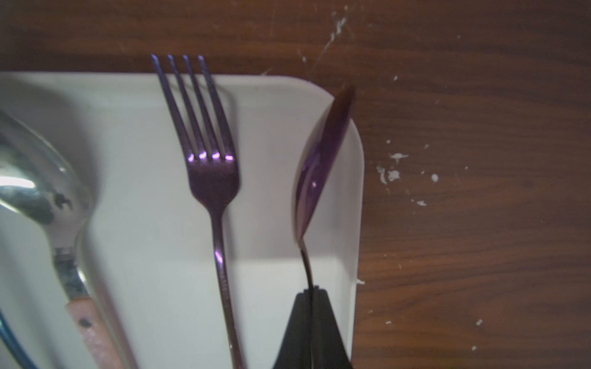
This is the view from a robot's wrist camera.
Question: farther from camera: the point at (69, 256) or the point at (444, 342)?
Answer: The point at (444, 342).

Question: From where this photo was taken, how far away is the point at (442, 144)?
Answer: ~0.110 m.

Question: Does the camera see the point at (142, 108) at a greater distance than the point at (451, 184)?
Answer: No.

Question: The point at (233, 150) and the point at (230, 300): which is further from the camera?
Answer: The point at (230, 300).

Question: Compute the norm of the vector from the point at (451, 184) to the point at (230, 300).
Answer: ~0.144 m.

